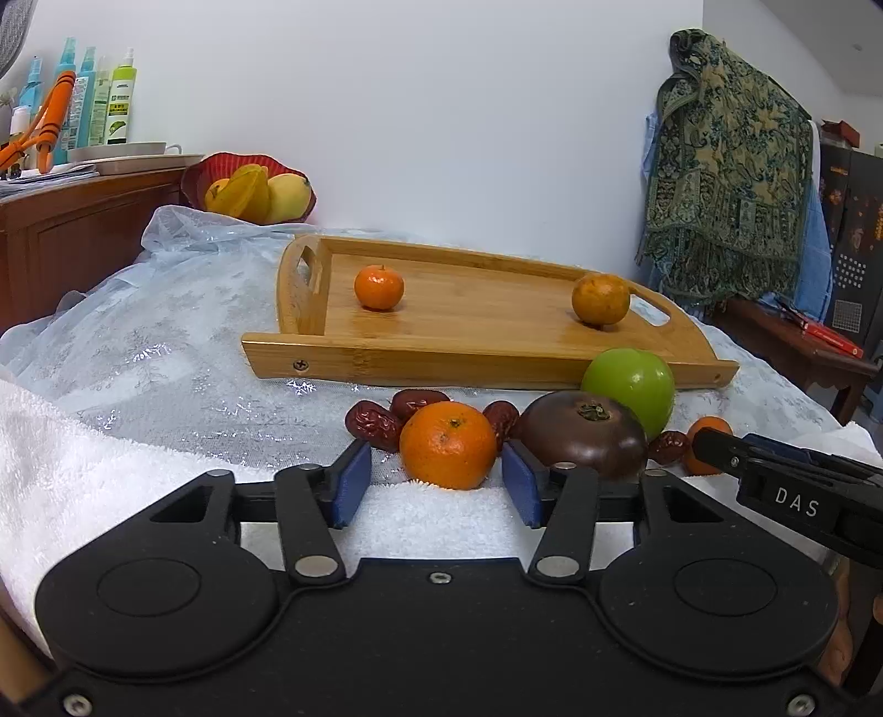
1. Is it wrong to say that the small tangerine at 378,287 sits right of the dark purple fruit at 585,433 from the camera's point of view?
Yes.
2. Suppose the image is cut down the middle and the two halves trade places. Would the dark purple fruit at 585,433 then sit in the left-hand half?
Yes.
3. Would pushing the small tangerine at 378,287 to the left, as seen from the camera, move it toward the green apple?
No.
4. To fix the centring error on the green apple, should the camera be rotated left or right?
Right.
